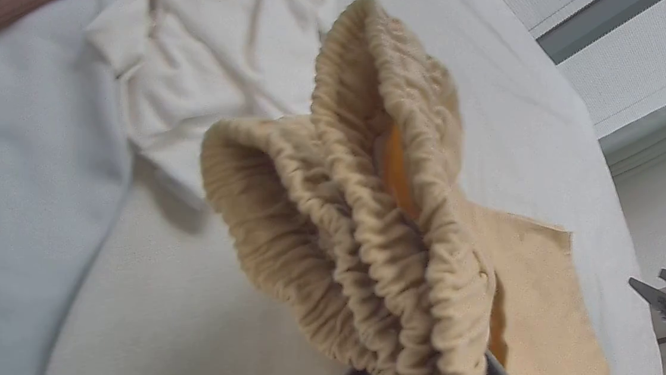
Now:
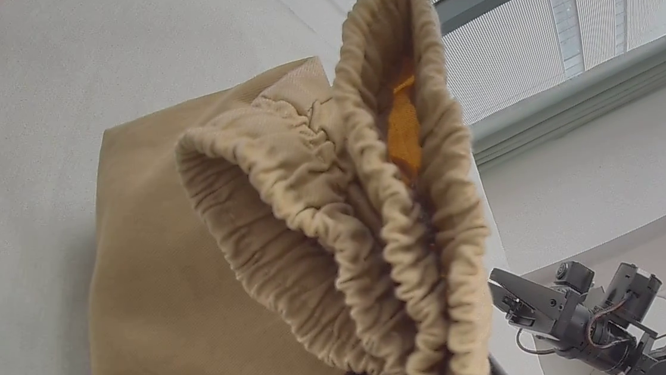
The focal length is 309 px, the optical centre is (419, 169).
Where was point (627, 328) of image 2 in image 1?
out of view
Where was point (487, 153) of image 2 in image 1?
[622, 164]
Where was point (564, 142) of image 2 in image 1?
out of view
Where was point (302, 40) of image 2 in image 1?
[493, 77]
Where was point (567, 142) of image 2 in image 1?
out of view
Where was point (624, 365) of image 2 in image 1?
out of view
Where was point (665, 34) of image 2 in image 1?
out of view
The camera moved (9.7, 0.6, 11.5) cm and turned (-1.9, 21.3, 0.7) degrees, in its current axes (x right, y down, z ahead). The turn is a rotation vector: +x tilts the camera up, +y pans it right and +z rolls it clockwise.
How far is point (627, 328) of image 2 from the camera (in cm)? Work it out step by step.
In image 1: out of view, so can't triangulate
Depth by eye ~ 30.5 cm
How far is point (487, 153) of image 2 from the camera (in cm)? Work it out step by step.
In image 1: (622, 164)
Lens distortion: too large to triangulate
Depth by eye ~ 189.6 cm
